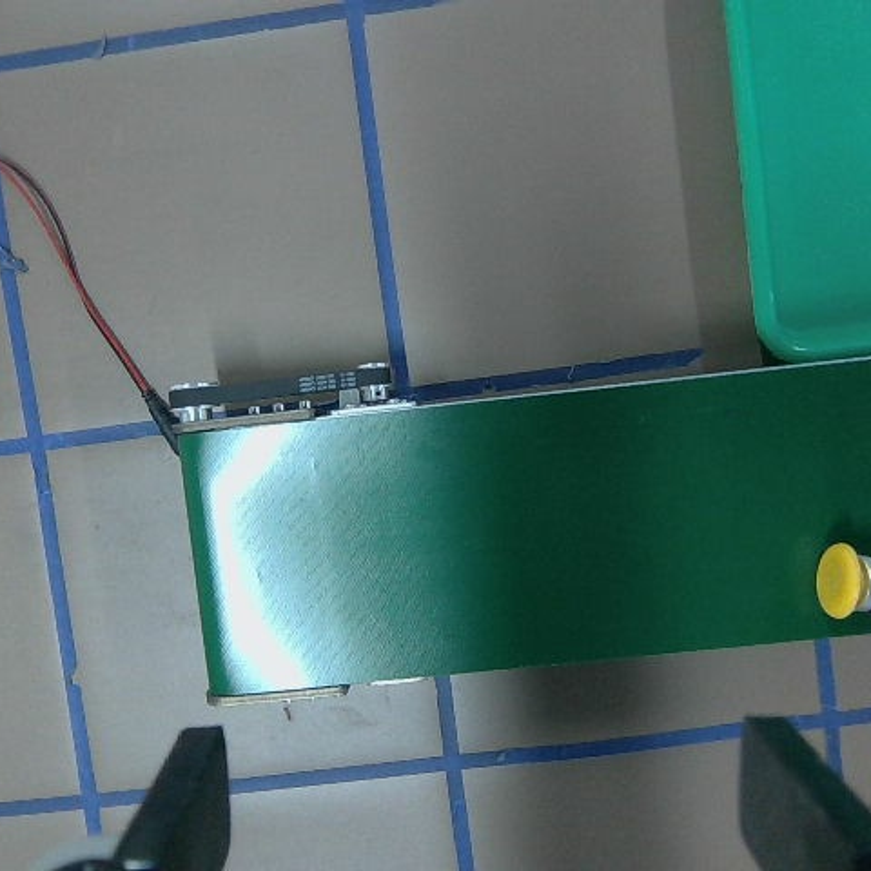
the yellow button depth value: 43.2cm.
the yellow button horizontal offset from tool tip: 20.8cm right.
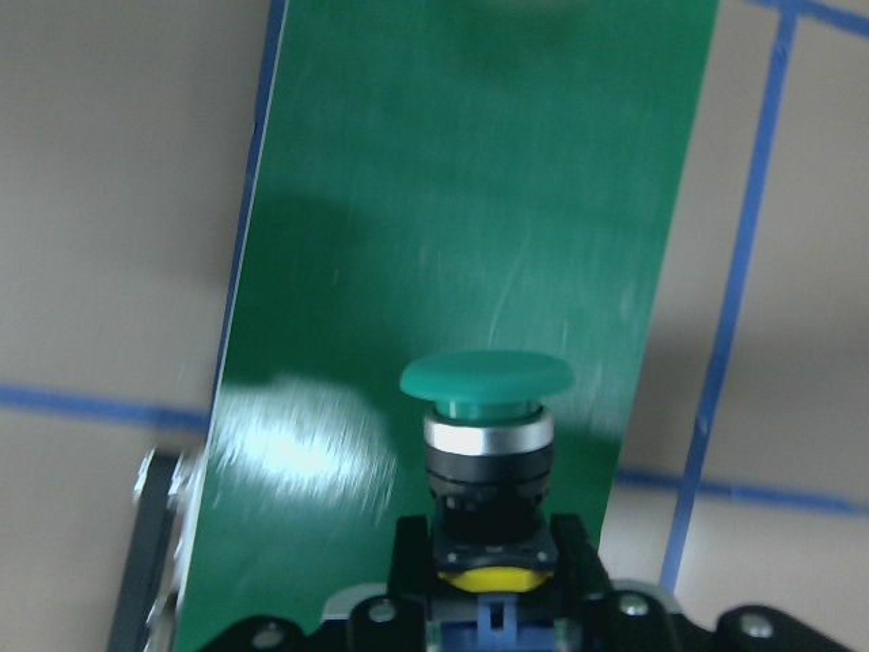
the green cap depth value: 13.8cm.
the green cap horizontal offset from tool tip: 0.5cm left.
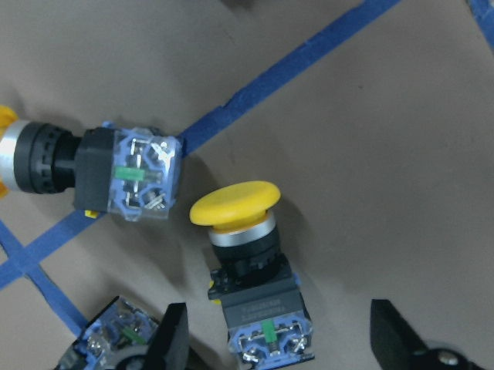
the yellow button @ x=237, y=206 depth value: 13.9cm.
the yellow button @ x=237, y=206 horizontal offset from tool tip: 1.7cm left.
